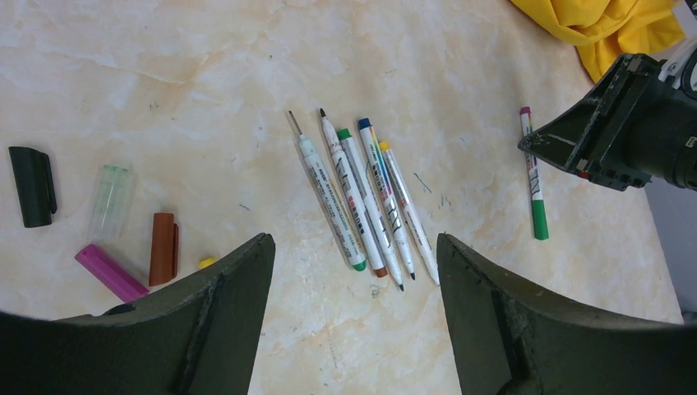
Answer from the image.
<question>Relative to the hand, does the red-brown cap near (165, 230) fall on the left or right?</question>
<answer>left</answer>
<question>Please report the left/right offset of the black cap near (32, 176) from the gripper. Give it in centimetres. Use signs: + is left.</question>
<answer>+16.5</answer>
<question>My fingers vs the green cap near (538, 203): how far apart, left to right? Give it in centimetres. Positive means left.</question>
<answer>-19.2</answer>
<question>The gripper must shift which way to line up with the purple cap near (93, 258), left or right?</question>
<answer>left</answer>
